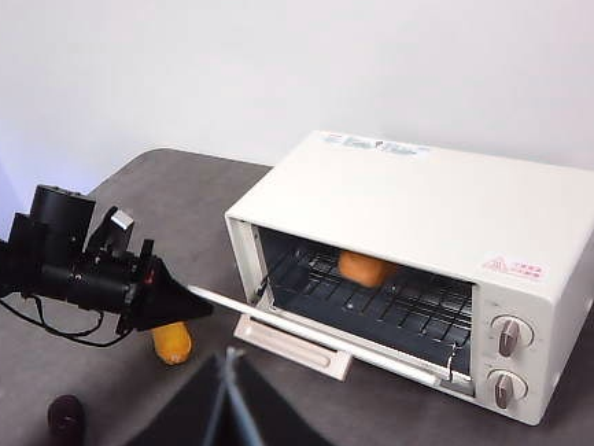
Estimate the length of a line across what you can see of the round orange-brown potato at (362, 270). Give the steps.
Real size: about 5.3 cm
Endpoints: (338, 263), (385, 277)
Size in the image = sqrt((385 - 338)^2 + (277 - 263)^2) = 49 px
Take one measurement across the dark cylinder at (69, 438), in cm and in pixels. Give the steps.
Real size: about 4.0 cm
Endpoints: (50, 438), (84, 438)
Size in the image = 84 - 50 = 34 px
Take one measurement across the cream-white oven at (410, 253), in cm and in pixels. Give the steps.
Real size: about 26.8 cm
Endpoints: (390, 371), (430, 146)
Size in the image = sqrt((430 - 390)^2 + (371 - 146)^2) = 229 px
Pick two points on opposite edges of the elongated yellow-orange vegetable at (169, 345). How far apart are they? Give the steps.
Real size: about 5.0 cm
Endpoints: (156, 349), (193, 339)
Size in the image = sqrt((193 - 156)^2 + (349 - 339)^2) = 38 px
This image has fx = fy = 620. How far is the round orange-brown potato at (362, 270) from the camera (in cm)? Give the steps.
Distance = focal length * real size / size in the image = 620 * 5.3 / 49 = 67.1 cm
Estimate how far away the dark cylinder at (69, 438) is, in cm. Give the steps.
Distance = focal length * real size / size in the image = 620 * 4.0 / 34 = 72.9 cm
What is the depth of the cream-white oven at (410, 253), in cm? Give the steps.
Distance = focal length * real size / size in the image = 620 * 26.8 / 229 = 72.6 cm
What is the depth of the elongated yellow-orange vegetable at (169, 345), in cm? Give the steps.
Distance = focal length * real size / size in the image = 620 * 5.0 / 38 = 81.6 cm
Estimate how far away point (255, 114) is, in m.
1.132
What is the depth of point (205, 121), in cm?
121.4
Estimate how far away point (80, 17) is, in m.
1.219
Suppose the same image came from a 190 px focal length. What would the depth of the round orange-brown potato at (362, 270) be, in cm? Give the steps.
Distance = focal length * real size / size in the image = 190 * 5.3 / 49 = 20.6 cm
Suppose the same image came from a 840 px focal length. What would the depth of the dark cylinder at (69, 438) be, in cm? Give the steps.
Distance = focal length * real size / size in the image = 840 * 4.0 / 34 = 98.8 cm
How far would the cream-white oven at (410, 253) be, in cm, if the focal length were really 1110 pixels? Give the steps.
Distance = focal length * real size / size in the image = 1110 * 26.8 / 229 = 129.9 cm
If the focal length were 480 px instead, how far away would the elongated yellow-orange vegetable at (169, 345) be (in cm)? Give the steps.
Distance = focal length * real size / size in the image = 480 * 5.0 / 38 = 63.2 cm
